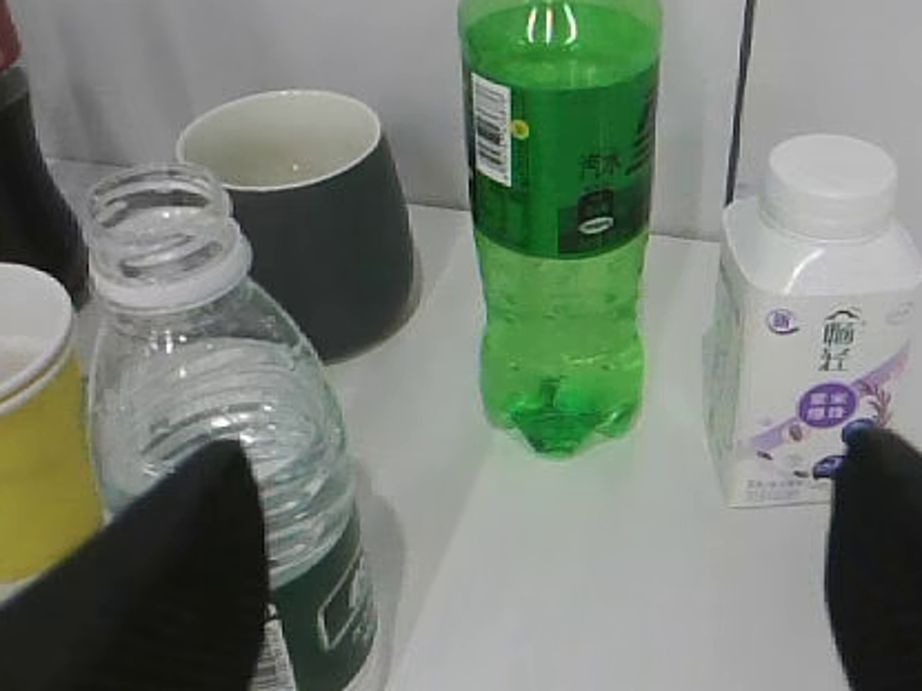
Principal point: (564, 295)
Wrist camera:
> position of the bottle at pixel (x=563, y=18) wrt camera, x right, y down, z forward, units meters?
(0.000, -0.077, 0.302)
> Taking the camera as the origin, where is the dark grey mug? Express it as x, y, z in meters along x right, y down, z forward.
(-0.109, -0.057, 0.453)
